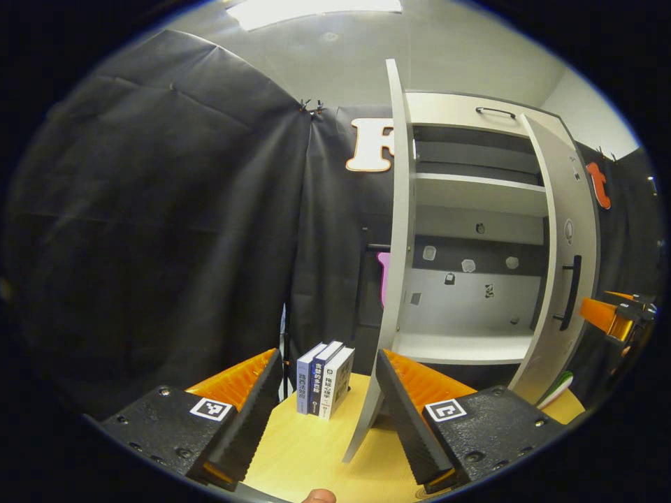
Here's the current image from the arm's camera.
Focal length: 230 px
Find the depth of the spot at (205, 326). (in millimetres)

474 millimetres

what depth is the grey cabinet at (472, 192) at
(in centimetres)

49.0 centimetres

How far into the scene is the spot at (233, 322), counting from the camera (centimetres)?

57.0 centimetres

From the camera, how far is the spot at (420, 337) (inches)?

22.3 inches

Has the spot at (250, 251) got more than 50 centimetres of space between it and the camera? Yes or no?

yes

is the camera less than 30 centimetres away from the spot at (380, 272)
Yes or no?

no

